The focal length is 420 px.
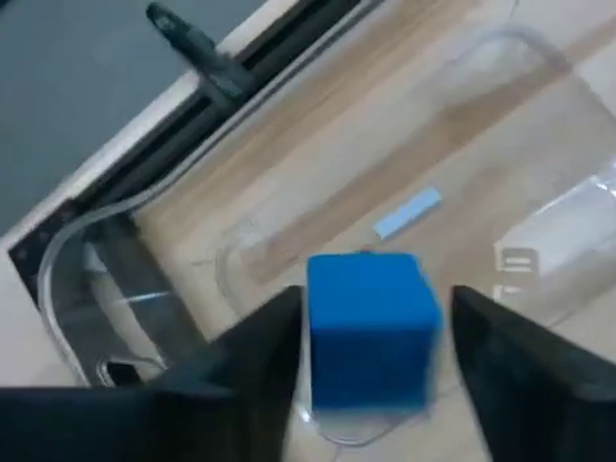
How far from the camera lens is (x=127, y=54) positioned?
132.9 centimetres

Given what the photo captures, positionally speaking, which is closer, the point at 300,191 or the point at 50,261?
the point at 300,191

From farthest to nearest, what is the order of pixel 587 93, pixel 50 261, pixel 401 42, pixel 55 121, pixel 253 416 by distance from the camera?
pixel 55 121 → pixel 50 261 → pixel 401 42 → pixel 587 93 → pixel 253 416

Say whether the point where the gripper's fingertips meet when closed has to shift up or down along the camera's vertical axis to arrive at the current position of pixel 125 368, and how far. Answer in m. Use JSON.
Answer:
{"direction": "down", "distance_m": 0.066}

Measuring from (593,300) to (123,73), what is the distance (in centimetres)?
144.0

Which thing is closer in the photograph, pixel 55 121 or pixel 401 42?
pixel 401 42

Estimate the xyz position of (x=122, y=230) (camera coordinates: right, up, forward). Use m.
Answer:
(-0.117, 0.000, 0.274)

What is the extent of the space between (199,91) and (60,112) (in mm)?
1419

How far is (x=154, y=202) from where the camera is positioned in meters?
0.270

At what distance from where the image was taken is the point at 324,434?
235mm

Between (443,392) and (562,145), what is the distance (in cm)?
14.1

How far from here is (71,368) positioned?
27.1cm

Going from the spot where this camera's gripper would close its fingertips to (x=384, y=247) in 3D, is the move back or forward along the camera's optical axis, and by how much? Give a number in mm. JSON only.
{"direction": "forward", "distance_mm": 116}

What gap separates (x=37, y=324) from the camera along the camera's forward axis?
0.282m

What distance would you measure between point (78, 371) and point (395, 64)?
10.26 inches

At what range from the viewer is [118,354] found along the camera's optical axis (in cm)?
27.0

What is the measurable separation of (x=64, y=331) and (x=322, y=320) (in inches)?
9.41

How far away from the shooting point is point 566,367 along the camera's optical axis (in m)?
0.061

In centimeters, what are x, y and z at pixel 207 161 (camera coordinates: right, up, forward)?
(-6.1, 4.2, 25.9)

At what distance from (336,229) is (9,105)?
5.448 feet

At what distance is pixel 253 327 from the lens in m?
0.080

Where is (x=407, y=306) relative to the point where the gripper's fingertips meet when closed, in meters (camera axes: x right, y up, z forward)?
(0.004, 0.002, -0.010)

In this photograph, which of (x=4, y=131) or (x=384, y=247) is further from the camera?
(x=4, y=131)

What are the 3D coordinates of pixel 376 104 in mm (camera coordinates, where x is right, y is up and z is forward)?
(38, 69, 226)

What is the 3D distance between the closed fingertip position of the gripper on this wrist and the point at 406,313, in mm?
14

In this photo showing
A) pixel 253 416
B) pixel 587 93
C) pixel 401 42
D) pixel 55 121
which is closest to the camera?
pixel 253 416

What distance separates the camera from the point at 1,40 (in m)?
1.492
